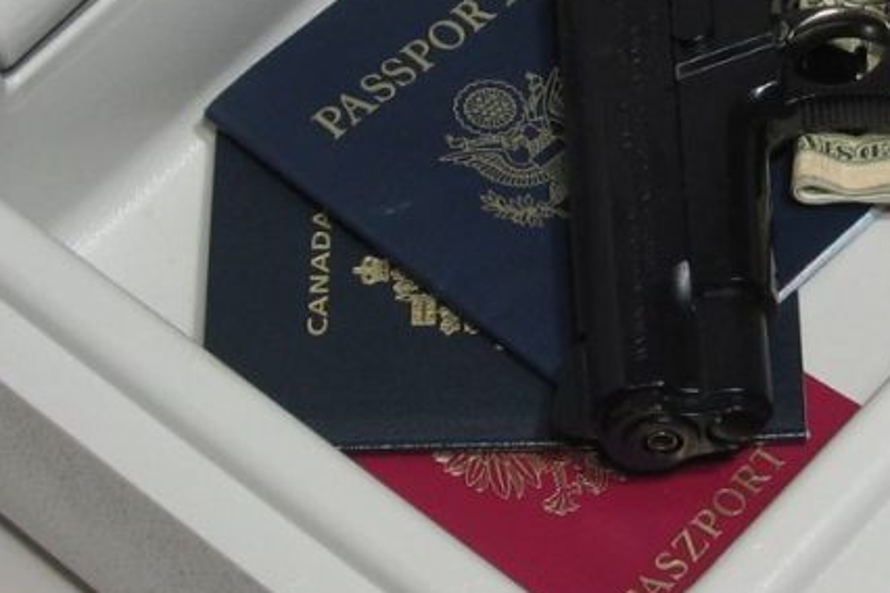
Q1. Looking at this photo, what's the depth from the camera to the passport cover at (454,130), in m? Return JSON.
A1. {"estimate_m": 1.091}

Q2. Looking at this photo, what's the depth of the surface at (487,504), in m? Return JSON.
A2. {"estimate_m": 1.047}

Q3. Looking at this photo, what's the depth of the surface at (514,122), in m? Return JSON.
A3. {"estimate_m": 1.094}

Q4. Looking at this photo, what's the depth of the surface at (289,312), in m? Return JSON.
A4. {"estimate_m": 1.069}

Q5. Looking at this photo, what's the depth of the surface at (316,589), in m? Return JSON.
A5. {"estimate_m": 0.958}

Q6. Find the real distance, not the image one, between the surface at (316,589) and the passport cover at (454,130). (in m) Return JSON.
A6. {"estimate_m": 0.164}

